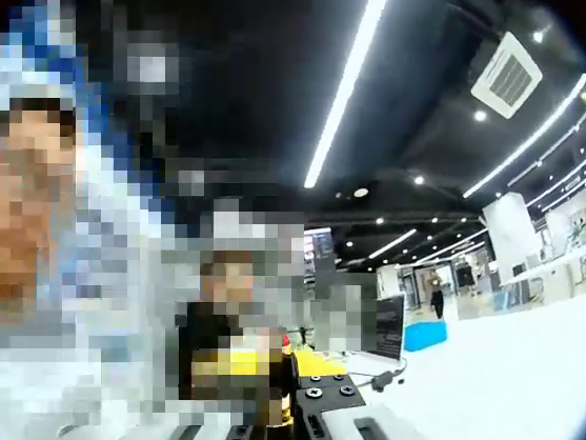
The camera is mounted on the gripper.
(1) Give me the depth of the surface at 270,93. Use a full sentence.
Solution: The distance between the lens and the surface at 270,93 is 189.2 centimeters.
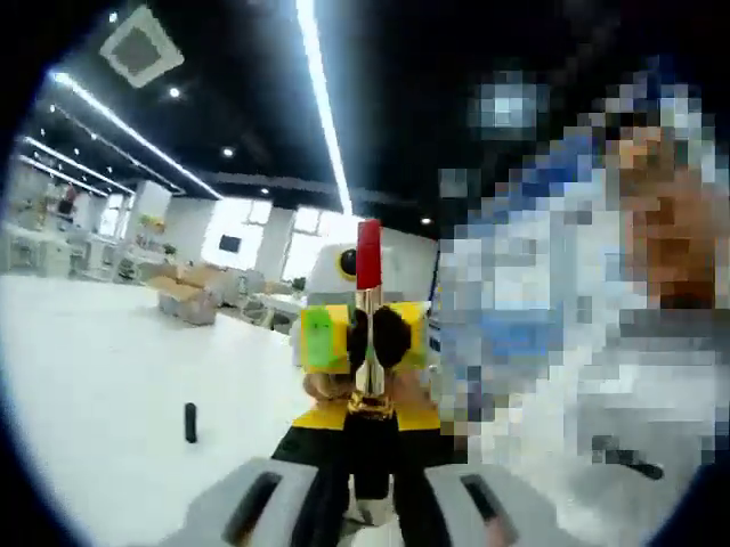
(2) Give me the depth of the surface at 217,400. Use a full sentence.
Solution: The distance between the lens and the surface at 217,400 is 31.6 centimeters.
